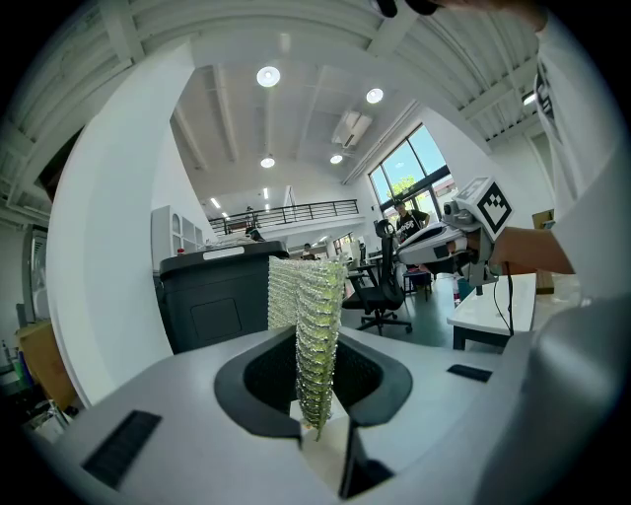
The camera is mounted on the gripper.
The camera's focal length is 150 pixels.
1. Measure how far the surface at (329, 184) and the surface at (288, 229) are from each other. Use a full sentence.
A string stretched from the surface at (329, 184) to the surface at (288, 229) would measure 2.73 m.
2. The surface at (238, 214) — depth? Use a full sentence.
The z-distance from the camera to the surface at (238, 214) is 5.39 m.
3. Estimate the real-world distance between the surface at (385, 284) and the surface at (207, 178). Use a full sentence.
As the crow flies, the surface at (385, 284) to the surface at (207, 178) is 6.49 m.
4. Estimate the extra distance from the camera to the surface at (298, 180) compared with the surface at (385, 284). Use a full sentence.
The depth of the surface at (298, 180) exceeds that of the surface at (385, 284) by 4.58 m.
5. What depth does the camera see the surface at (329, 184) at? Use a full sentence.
From the lens, the surface at (329, 184) is about 6.22 m away.
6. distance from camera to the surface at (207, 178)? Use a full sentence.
The distance from the camera to the surface at (207, 178) comes out to 4.60 m.
